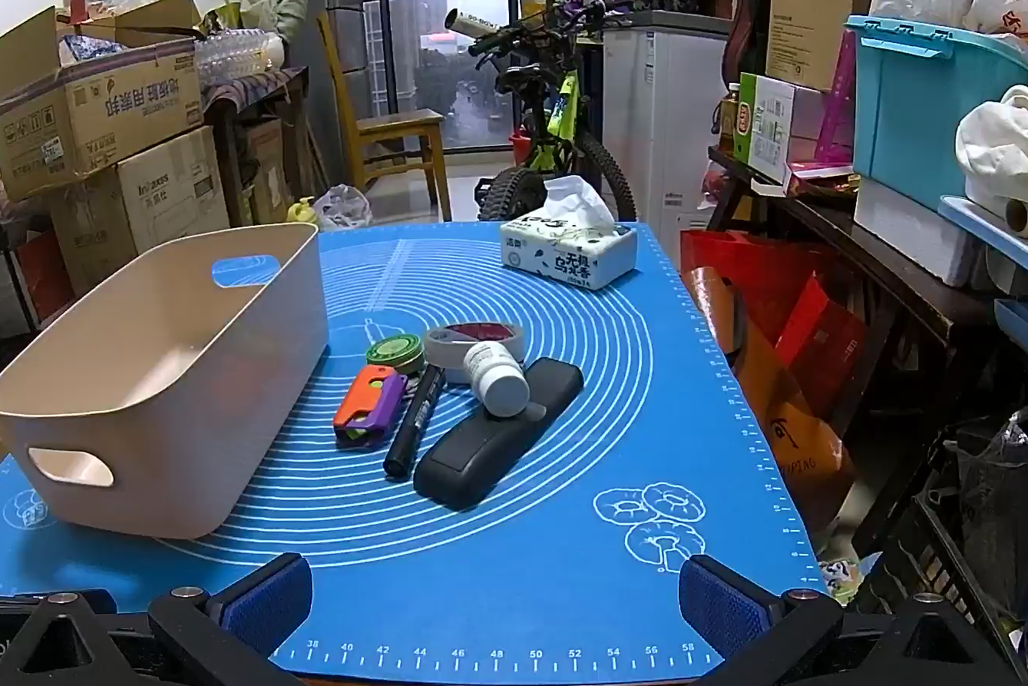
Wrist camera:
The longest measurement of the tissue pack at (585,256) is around 0.154 m.
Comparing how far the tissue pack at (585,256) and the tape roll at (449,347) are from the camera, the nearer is the tape roll.
